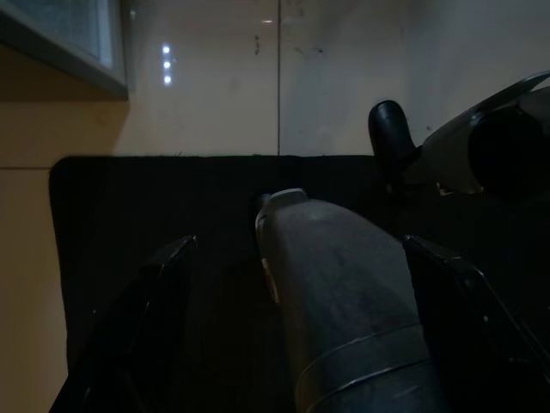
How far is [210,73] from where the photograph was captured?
0.56 metres

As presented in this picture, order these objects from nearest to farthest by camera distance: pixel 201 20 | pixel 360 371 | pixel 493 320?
pixel 493 320 → pixel 360 371 → pixel 201 20

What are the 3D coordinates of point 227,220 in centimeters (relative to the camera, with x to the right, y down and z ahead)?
(-8.4, 2.0, 61.0)

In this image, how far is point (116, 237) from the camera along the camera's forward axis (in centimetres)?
59.4

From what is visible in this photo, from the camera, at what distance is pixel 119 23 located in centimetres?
47.3

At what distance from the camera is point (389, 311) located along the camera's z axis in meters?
0.12

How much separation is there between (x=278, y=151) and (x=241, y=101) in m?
0.10

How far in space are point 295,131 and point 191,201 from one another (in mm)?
217

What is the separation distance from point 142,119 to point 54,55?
249mm

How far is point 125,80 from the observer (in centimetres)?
52.2

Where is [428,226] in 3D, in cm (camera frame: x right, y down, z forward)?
(29.6, 3.3, 66.0)

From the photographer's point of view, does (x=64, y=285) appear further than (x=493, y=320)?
Yes

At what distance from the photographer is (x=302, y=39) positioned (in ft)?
1.85

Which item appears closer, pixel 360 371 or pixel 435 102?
pixel 360 371

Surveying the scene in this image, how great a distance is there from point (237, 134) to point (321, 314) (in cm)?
49.3

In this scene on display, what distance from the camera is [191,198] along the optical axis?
0.59m

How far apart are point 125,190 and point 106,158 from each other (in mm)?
60

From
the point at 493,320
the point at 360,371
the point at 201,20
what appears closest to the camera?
the point at 493,320

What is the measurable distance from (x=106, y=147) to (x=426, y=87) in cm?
55.9

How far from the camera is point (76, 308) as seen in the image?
60.9 cm

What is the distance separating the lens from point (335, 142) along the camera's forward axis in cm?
60.4

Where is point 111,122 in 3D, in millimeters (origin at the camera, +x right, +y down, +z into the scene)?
(-264, -141, 553)

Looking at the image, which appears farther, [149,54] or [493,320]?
[149,54]
